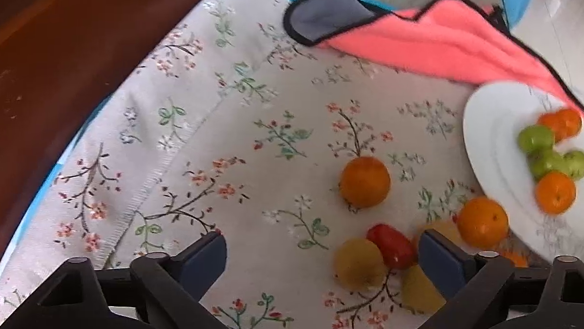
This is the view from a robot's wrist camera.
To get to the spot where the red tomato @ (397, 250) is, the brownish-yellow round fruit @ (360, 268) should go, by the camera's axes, 22 millimeters right, 5 millimeters up and 15 millimeters forward.
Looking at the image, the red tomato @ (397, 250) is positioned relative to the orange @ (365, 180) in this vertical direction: down.
